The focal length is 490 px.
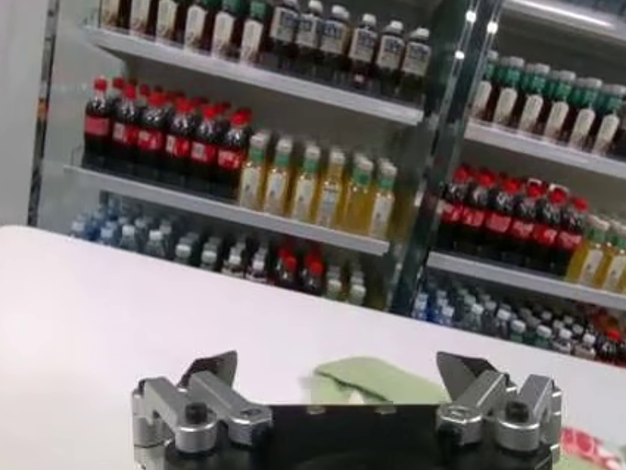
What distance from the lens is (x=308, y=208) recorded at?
4.358 feet

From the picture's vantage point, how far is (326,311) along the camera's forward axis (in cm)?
57.8

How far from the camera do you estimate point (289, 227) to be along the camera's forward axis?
4.299 feet

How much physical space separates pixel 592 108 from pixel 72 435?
1.442 metres

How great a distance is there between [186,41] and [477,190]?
0.870m

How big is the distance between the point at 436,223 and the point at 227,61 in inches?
26.59

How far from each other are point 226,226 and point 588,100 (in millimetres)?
1102

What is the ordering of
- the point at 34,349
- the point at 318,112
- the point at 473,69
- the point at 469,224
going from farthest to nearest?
the point at 318,112
the point at 469,224
the point at 473,69
the point at 34,349

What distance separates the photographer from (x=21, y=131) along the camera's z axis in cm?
186.2

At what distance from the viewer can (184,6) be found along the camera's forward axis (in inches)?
49.01

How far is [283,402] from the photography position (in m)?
0.390

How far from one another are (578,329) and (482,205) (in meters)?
0.510

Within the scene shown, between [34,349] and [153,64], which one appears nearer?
[34,349]

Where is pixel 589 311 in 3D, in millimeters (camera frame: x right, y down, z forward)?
(889, 246, 1549)

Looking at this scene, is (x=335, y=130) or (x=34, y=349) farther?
(x=335, y=130)

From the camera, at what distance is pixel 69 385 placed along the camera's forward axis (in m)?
0.346

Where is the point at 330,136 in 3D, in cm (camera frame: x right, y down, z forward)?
(5.7, -31.6, 157.0)

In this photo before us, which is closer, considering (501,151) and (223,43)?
(223,43)

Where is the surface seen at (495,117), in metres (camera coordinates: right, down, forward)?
(0.495, -0.319, 1.320)

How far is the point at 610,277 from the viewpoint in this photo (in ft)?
4.504

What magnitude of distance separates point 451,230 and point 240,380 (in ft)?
3.474

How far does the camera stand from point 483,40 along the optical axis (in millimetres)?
1150

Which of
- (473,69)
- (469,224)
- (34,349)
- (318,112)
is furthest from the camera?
(318,112)
